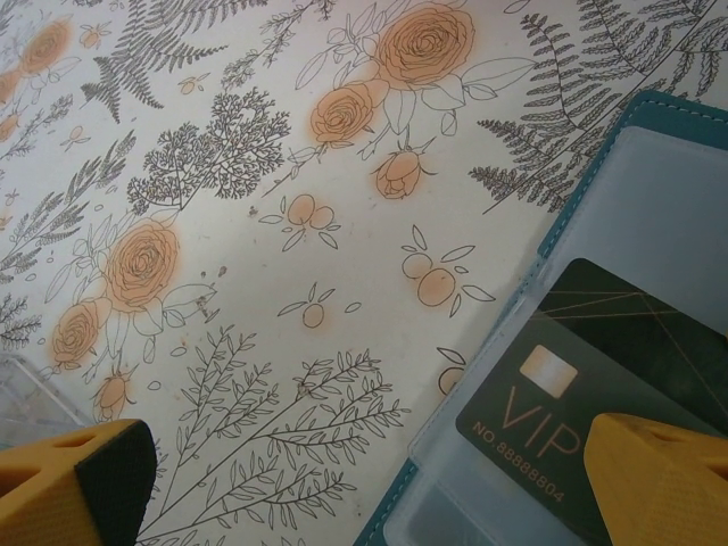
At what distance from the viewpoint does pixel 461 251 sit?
0.469 ft

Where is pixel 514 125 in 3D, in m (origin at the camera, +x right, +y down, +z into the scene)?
(0.052, -0.050, 0.150)

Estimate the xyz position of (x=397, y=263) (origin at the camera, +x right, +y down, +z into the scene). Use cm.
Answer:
(1.3, -0.3, 15.0)

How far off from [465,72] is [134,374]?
17.1 centimetres

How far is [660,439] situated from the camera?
0.255 ft

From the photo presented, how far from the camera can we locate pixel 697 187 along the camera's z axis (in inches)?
4.62

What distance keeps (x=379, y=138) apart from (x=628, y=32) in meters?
0.089

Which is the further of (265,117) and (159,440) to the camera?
(265,117)

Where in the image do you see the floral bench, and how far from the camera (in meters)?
[228,284], 0.172 meters

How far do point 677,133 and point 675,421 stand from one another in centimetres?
7.9

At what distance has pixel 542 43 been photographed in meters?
0.156

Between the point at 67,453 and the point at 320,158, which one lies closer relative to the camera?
the point at 67,453

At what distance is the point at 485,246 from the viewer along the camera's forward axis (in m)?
0.141

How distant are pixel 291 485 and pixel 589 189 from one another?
127 mm

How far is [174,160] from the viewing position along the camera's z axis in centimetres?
20.4

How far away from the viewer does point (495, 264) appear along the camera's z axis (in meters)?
0.138

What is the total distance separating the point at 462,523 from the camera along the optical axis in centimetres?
11.5

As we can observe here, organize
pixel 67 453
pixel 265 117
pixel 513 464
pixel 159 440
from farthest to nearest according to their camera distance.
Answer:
pixel 265 117 → pixel 159 440 → pixel 513 464 → pixel 67 453
